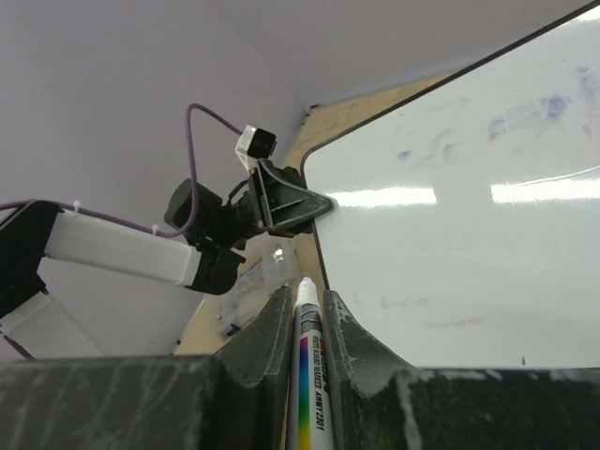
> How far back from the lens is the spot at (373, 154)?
18.0 inches.
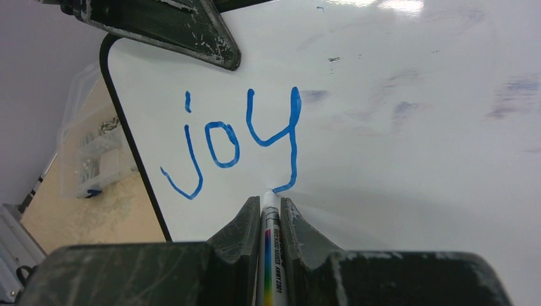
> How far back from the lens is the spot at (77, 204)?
18.4 inches.
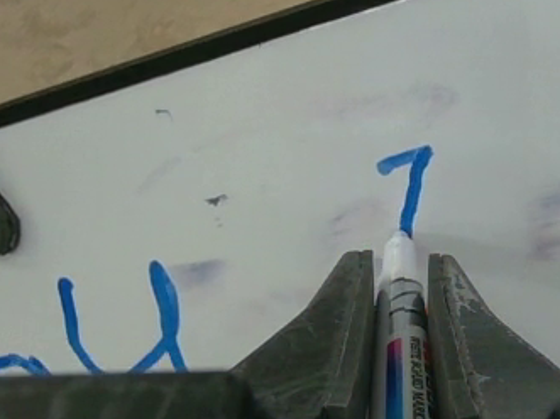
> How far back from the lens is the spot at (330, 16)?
6.4 inches.
